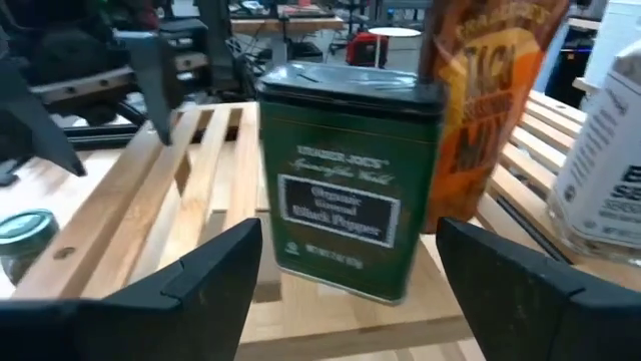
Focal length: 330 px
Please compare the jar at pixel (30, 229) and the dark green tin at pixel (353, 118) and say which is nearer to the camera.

the dark green tin

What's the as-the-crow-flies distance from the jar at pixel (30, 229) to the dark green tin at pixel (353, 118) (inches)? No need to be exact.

12 inches

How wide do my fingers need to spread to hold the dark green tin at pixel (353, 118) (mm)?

56 millimeters

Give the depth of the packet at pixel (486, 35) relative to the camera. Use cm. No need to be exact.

12 centimeters

